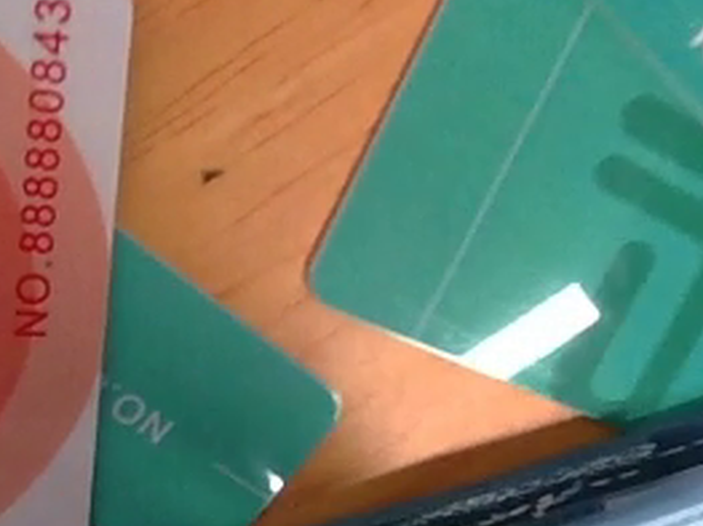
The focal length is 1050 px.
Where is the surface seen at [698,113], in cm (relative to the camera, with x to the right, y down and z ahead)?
(3.2, -1.4, 9.9)

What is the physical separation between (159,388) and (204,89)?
0.026 meters

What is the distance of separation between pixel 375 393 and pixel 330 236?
0.64 inches

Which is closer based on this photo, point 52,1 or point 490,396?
point 52,1

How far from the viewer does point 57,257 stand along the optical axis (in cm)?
8.6

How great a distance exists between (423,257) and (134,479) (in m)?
0.033

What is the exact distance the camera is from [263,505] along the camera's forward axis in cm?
9.8

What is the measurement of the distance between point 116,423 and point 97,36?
0.033m

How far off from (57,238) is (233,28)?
0.88 inches

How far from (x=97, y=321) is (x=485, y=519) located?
42mm

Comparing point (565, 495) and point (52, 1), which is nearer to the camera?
point (52, 1)

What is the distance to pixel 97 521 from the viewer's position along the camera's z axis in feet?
0.308

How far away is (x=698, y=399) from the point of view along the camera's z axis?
11.0 cm

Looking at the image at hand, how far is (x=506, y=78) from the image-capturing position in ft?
0.305

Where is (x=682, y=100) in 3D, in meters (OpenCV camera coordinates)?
(0.031, -0.015, 0.098)

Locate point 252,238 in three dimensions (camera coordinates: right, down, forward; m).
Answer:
(-0.009, -0.002, 0.091)

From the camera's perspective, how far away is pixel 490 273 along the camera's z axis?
0.098 metres

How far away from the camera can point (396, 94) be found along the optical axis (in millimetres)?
91

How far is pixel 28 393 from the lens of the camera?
8.8 centimetres

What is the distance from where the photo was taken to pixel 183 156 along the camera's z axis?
8.7 centimetres

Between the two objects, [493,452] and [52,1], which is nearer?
[52,1]
